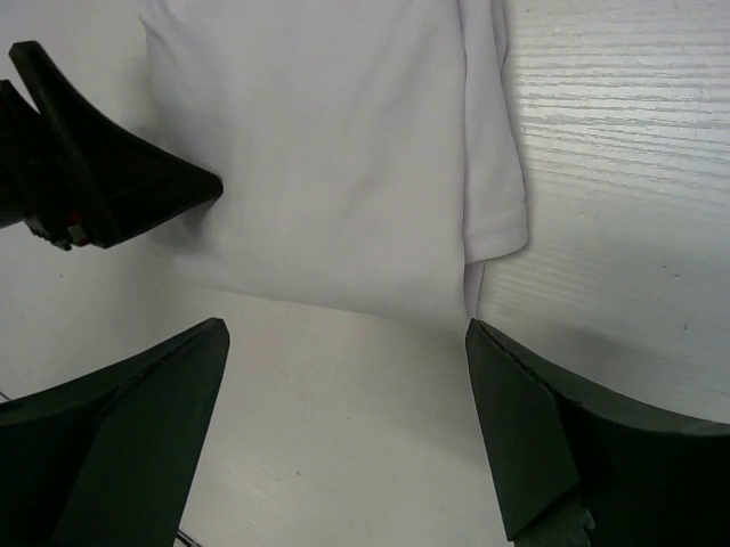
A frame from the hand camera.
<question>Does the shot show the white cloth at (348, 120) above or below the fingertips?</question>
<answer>above</answer>
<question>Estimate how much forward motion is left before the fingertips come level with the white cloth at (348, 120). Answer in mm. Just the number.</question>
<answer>155</answer>
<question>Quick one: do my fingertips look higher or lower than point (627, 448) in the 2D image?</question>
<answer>higher</answer>
